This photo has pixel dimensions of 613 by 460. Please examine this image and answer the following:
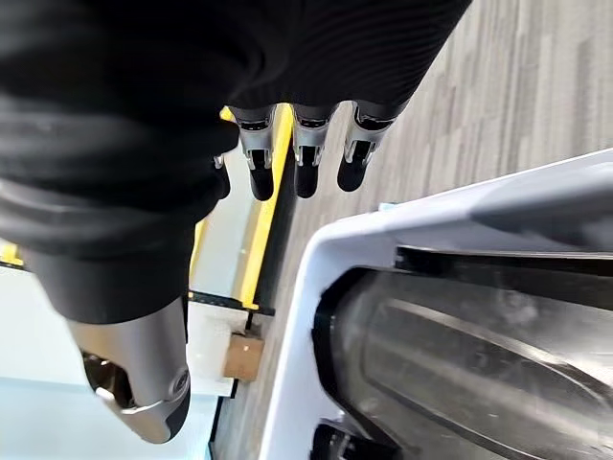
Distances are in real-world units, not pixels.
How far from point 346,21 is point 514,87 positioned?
76.9 cm

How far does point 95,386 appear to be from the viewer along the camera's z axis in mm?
77

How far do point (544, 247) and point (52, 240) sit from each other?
23.6 cm

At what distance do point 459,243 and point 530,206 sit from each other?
7.2cm

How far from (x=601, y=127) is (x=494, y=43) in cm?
34.2

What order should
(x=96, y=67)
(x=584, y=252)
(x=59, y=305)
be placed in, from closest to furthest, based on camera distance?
1. (x=96, y=67)
2. (x=59, y=305)
3. (x=584, y=252)

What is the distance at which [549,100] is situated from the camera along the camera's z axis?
557 millimetres

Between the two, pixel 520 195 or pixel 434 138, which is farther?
pixel 434 138

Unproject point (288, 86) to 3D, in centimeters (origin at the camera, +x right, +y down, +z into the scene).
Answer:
(-0.1, -4.1, 7.9)

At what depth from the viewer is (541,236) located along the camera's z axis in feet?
0.568

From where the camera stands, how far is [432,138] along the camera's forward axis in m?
0.778

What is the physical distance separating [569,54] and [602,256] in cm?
60.9

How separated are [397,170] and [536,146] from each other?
0.341 meters

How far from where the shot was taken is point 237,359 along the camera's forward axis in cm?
127.9

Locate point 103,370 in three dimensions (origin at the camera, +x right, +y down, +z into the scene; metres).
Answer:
(-0.047, 0.031, 0.075)

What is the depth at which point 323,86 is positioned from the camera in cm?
8.1

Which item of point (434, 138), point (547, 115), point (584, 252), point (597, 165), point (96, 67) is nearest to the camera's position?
point (96, 67)

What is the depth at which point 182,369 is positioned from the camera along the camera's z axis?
87 mm

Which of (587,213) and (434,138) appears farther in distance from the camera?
(434,138)

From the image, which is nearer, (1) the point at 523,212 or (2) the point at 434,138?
(1) the point at 523,212

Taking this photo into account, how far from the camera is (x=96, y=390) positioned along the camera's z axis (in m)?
0.078

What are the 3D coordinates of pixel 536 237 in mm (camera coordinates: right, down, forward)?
(143, -4, 177)

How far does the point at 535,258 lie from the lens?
0.203 meters
